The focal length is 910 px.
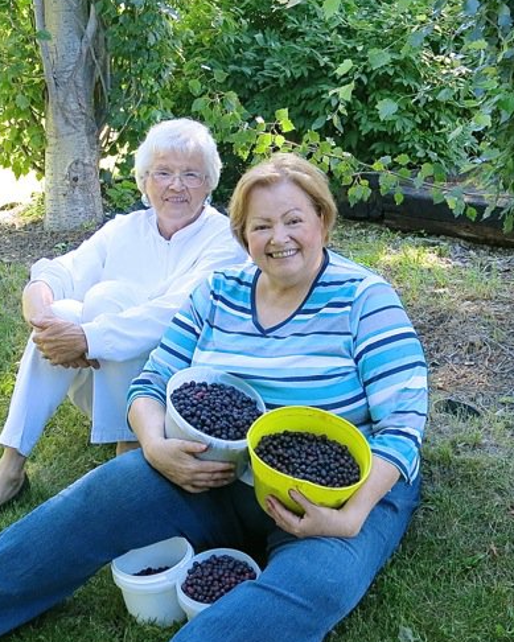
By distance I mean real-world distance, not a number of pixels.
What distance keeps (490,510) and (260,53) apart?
401cm

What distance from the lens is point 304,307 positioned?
7.70ft

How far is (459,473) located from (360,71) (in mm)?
3357

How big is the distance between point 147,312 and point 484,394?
1.30 m

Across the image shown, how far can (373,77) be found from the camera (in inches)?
223

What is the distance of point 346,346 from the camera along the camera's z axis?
7.54 feet

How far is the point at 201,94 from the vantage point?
5.48 m

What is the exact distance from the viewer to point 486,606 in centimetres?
237

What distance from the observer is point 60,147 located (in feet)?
17.0

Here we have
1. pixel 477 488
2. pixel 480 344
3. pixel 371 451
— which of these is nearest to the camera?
pixel 371 451

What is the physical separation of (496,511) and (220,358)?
3.03ft

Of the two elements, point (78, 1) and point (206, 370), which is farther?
point (78, 1)

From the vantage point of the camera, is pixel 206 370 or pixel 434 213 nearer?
pixel 206 370

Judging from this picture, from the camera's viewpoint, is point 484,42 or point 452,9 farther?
point 452,9

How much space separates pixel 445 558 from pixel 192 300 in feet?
3.23

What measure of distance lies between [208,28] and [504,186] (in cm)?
300

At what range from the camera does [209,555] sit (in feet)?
7.66

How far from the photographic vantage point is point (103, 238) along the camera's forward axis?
3.07 meters

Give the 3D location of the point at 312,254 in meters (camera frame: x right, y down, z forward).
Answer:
(0.14, -0.17, 2.34)

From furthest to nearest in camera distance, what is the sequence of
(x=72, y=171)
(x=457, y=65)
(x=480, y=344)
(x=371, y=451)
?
(x=72, y=171) > (x=457, y=65) > (x=480, y=344) > (x=371, y=451)

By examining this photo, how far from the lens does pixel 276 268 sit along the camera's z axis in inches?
91.4

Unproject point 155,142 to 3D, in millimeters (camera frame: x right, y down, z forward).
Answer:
(-330, -581, 2918)

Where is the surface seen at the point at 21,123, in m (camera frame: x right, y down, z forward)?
(-1.42, -1.19, 5.37)
